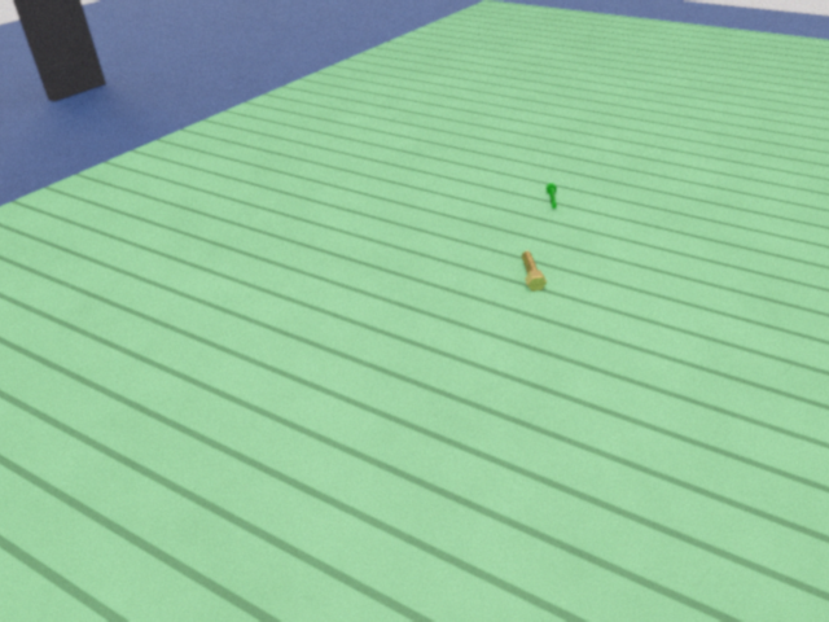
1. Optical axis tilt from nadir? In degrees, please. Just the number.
55
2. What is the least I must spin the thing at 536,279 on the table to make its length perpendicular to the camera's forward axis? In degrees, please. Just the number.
86
